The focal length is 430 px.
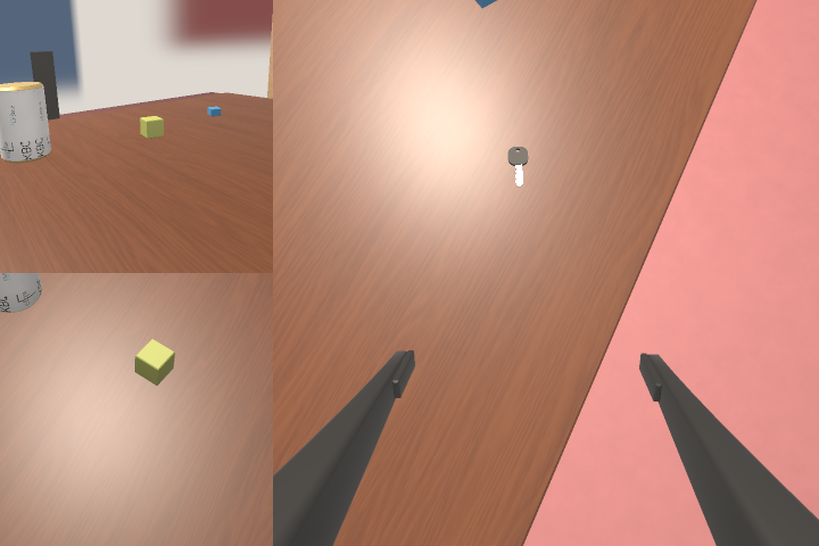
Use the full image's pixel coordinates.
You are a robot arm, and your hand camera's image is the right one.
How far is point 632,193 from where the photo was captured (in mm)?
406

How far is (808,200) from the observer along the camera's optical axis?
139.5cm

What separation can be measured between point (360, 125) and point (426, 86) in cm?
7.8

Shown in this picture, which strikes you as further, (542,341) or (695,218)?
(695,218)

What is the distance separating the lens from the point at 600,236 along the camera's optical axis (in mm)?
392

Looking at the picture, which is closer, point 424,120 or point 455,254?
point 455,254

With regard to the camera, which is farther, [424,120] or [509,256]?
[424,120]

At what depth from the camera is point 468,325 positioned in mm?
362

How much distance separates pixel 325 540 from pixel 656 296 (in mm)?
1241

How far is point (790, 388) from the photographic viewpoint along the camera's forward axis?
1.23 m

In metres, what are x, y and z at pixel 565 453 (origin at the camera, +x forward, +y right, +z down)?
(1.140, 0.052, 0.480)

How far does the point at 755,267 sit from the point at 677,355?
0.37m

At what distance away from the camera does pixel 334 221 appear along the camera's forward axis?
0.38m

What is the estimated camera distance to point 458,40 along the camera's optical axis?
17.35 inches

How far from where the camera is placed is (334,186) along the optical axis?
1.271ft

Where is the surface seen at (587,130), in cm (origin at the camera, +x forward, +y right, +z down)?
(42.1, 4.0, -14.0)

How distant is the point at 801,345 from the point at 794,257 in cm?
26.5
